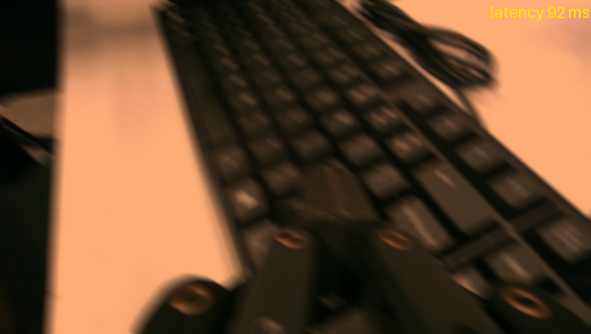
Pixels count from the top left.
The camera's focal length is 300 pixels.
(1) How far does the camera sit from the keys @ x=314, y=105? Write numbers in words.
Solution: sixteen centimetres
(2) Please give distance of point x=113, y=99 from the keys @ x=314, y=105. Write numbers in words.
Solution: sixteen centimetres
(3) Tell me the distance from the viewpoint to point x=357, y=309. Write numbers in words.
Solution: eleven centimetres
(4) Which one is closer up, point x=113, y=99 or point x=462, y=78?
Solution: point x=462, y=78
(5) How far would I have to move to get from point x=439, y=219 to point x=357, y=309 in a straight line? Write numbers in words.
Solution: five centimetres
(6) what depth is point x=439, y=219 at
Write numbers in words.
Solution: twelve centimetres
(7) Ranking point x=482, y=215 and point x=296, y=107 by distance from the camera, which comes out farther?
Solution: point x=296, y=107
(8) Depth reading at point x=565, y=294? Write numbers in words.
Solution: ten centimetres
